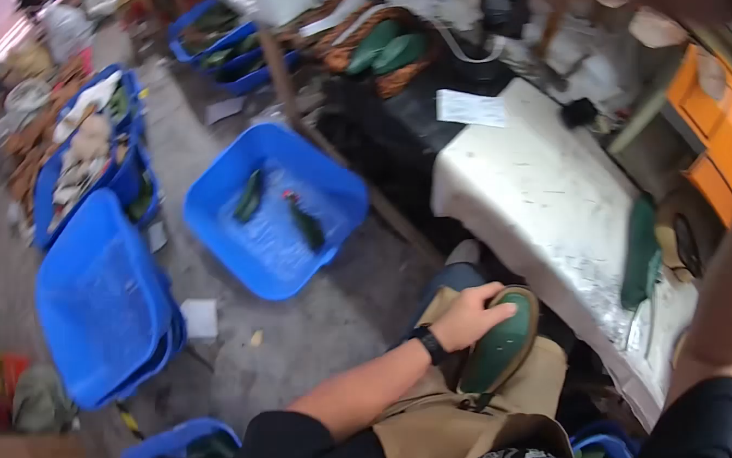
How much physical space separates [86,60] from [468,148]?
8.425ft

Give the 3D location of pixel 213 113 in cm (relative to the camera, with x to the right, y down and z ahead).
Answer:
(-70.0, -52.6, 136.7)

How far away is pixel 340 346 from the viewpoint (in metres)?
1.130

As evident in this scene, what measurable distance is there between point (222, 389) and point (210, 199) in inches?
29.37

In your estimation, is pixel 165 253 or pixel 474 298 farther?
pixel 165 253

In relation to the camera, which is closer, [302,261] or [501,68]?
[501,68]

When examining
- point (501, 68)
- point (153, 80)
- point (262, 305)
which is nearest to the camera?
point (501, 68)

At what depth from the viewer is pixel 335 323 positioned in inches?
45.14

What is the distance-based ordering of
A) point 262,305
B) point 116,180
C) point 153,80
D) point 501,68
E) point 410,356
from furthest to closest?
point 153,80
point 262,305
point 116,180
point 501,68
point 410,356

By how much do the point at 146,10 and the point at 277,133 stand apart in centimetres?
144.7

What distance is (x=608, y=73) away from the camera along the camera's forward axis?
54.3cm

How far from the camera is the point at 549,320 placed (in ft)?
2.177

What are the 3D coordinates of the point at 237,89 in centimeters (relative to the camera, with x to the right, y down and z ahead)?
(-56.4, -61.6, 131.5)

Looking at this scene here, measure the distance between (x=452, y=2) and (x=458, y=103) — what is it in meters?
0.352

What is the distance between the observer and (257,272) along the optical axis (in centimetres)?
115.6

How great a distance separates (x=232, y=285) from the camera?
1.188m

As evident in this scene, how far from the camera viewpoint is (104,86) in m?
1.211

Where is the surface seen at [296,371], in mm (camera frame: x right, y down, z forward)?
(-239, 511, 1100)

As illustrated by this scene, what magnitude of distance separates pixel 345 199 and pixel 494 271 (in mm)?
579

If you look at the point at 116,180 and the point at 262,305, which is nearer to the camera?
the point at 116,180

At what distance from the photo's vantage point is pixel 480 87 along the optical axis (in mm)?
588

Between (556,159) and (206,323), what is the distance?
4.095 ft

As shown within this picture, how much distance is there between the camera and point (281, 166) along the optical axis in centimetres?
127.6
